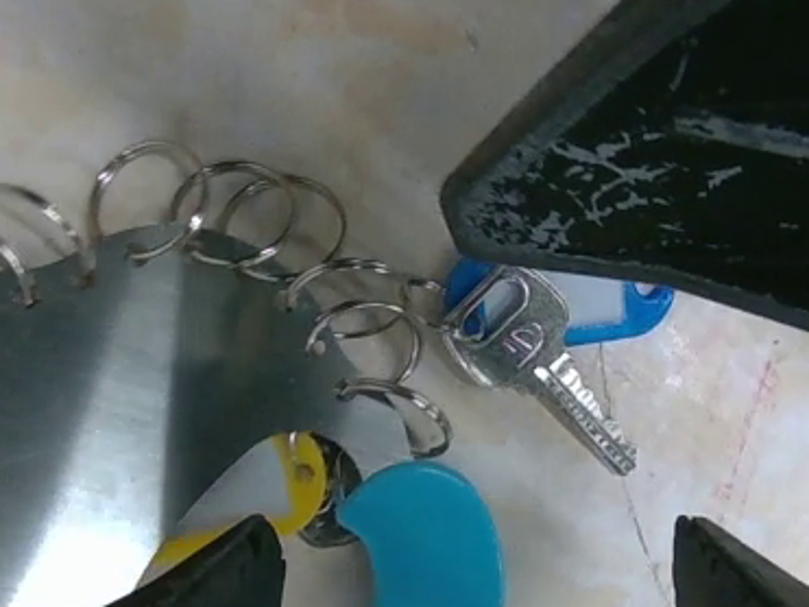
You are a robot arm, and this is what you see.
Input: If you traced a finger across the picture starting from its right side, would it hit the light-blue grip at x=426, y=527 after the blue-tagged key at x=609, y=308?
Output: yes
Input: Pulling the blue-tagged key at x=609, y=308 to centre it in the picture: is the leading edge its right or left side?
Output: left
